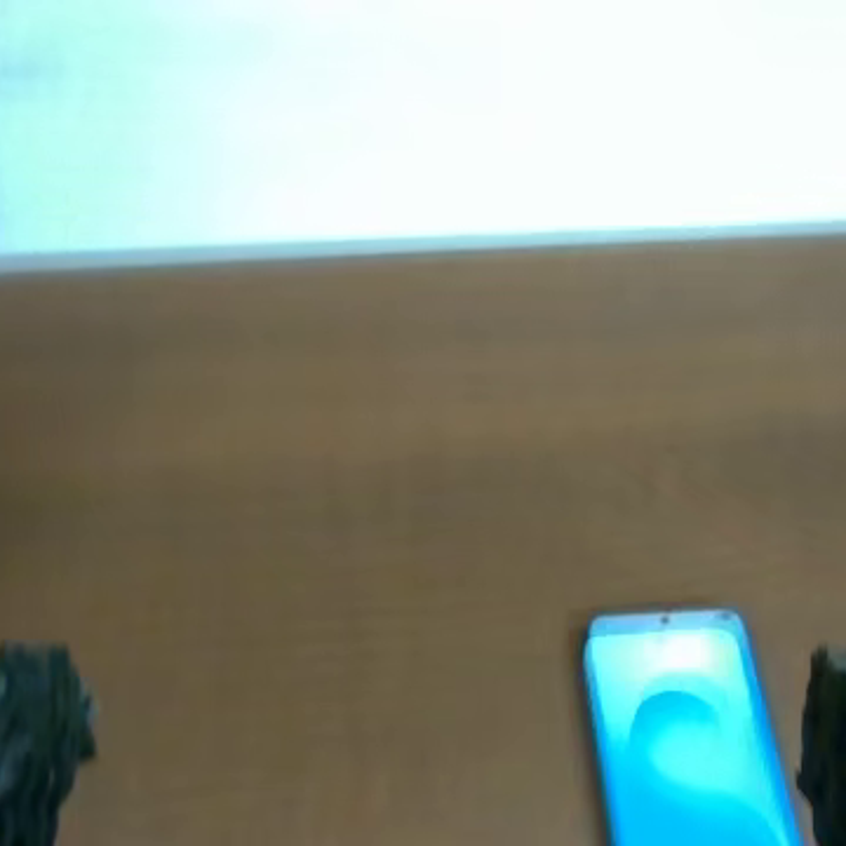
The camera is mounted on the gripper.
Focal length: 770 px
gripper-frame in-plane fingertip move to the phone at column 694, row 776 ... 0.096 m right; 0.191 m down
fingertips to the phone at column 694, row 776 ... 0.257 m
